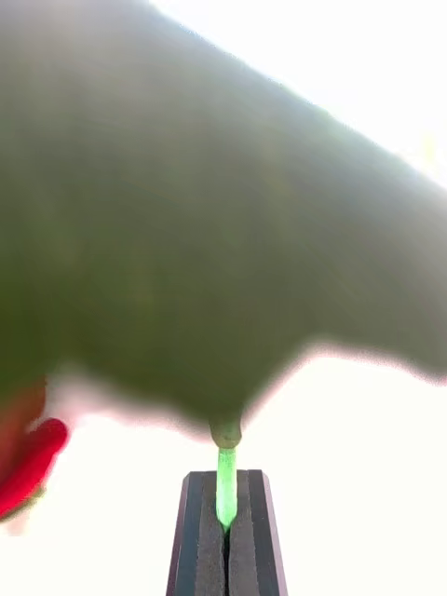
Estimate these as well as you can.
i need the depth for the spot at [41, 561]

14.4 centimetres

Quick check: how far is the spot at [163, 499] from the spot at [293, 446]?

5.1 centimetres

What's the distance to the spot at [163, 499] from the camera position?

13.1 centimetres

